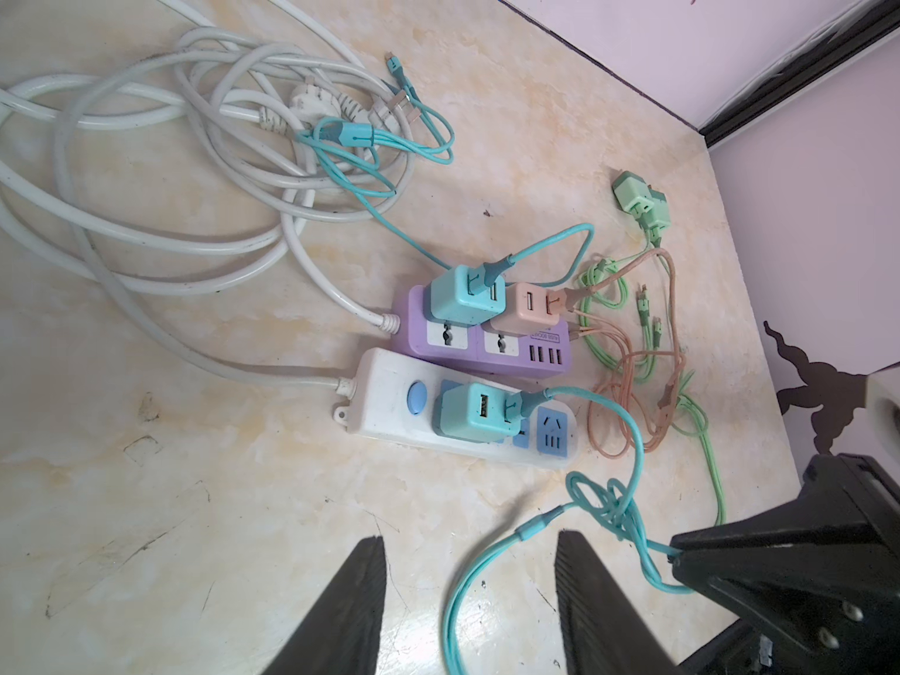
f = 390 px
1. What sideways direction in this view does the white power strip near (382, 415) need to be moved for it to be in line with the gripper?
Right.
2. In the image, to move the white power strip near (382, 415) to the teal charger plug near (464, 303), is the direction down or up?
Up.
3. Is the straight-line separation between the purple power strip near (471, 349) and the gripper's fingertips more than 10cm? Answer yes or no.
Yes.
4. If the gripper moves 30cm forward, will its fingertips overshoot the teal charger plug? Answer yes or no.
Yes.
5. Does forward motion of 20cm put the gripper's fingertips on the far side of the point level with the white power strip near (382, 415)? Answer yes or no.
Yes.
